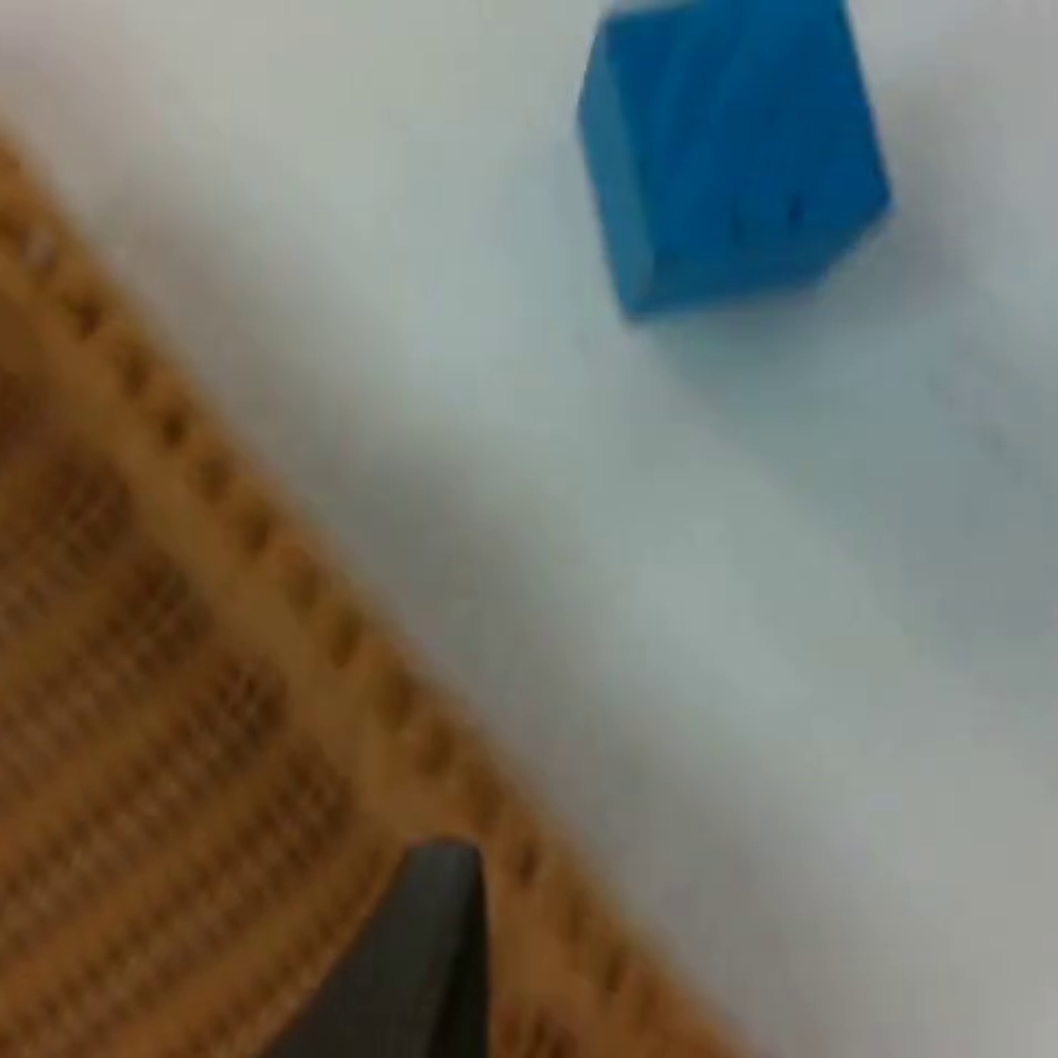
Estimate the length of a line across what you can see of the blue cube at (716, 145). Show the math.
Actual span: about 6.3 cm
Endpoints: (589, 173), (871, 111)
Apparent span = sqrt((871 - 589)^2 + (173 - 111)^2) = 289 px
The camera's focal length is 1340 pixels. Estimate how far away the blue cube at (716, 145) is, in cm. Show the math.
Depth = focal length * actual span / apparent span = 1340 * 6.3 / 289 = 29.2 cm
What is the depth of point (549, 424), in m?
0.313
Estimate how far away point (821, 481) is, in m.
0.319
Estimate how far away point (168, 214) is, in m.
0.307
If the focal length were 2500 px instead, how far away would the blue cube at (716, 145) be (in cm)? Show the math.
Depth = focal length * actual span / apparent span = 2500 * 6.3 / 289 = 54.5 cm
